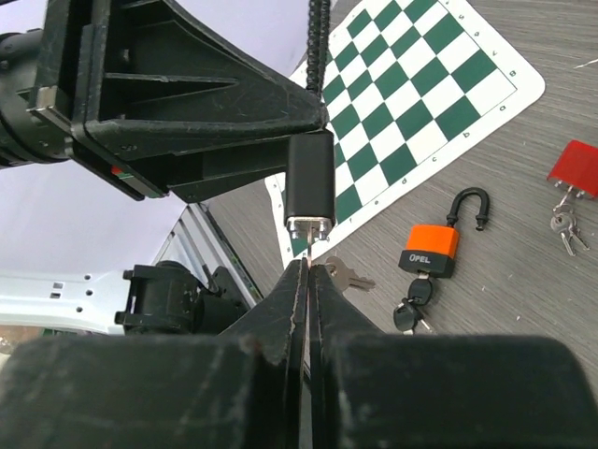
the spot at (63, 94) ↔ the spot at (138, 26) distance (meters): 0.048
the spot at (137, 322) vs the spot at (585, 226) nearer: spot at (585, 226)
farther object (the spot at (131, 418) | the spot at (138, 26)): spot at (138, 26)
